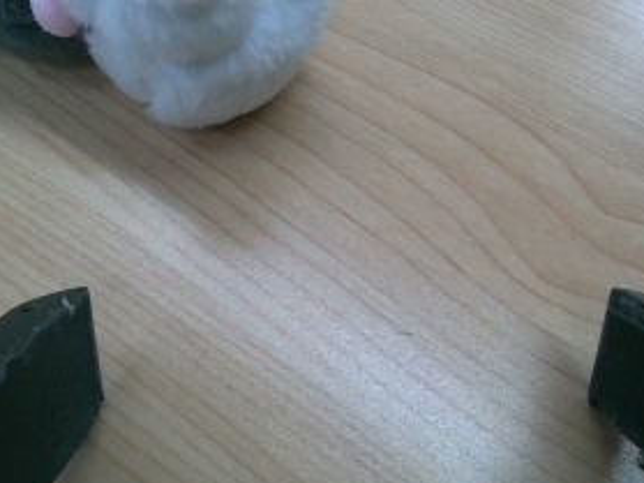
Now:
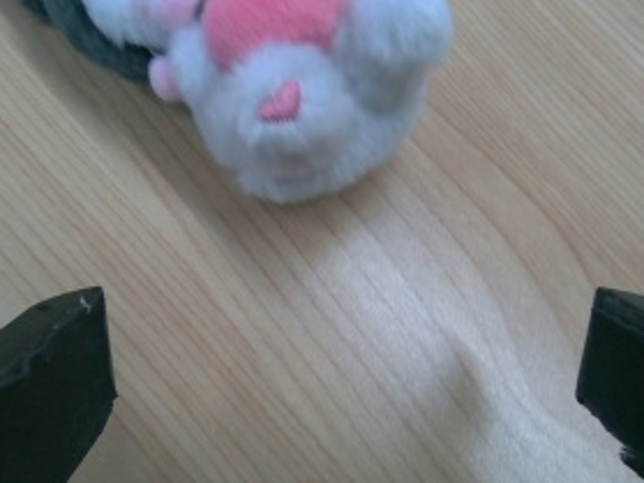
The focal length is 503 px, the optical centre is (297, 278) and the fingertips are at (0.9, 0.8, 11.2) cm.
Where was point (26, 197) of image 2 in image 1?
out of view
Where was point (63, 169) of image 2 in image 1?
out of view
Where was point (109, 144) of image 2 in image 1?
[9, 127]
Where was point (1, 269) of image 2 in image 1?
out of view
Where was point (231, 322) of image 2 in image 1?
[174, 270]
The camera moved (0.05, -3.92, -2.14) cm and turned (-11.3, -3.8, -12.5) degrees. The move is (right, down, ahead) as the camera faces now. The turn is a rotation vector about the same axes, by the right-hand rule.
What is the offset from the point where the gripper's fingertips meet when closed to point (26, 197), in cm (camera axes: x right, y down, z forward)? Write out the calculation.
Match in image 1: out of view, so can't triangulate
Estimated depth ≈ 13.7 cm
Right of the camera = (x - centre x) · depth / focal length = (26 - 297) · 13.7 / 503 = -7.4 cm
Down from the camera = (y - centre y) · depth / focal length = (197 - 278) · 13.7 / 503 = -2.2 cm
Offset = (right, down, depth) - fingertips = (-7.4, -2.2, 13.7) - (0.9, 0.8, 11.2) = (-8.3, -3.0, 2.5) cm
If I closed now, would that point be between the fingertips? no
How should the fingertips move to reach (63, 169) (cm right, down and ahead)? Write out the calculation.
Match in image 1: out of view, so can't triangulate
Estimated depth ≈ 13.9 cm
Right of the camera = (x - centre x) · depth / focal length = (63 - 297) · 13.9 / 503 = -6.5 cm
Down from the camera = (y - centre y) · depth / focal length = (169 - 278) · 13.9 / 503 = -3.0 cm
Offset = (right, down, depth) - fingertips = (-6.5, -3.0, 13.9) - (0.9, 0.8, 11.2) = (-7.4, -3.8, 2.7) cm
If I closed now, would that point be between the fingertips? no
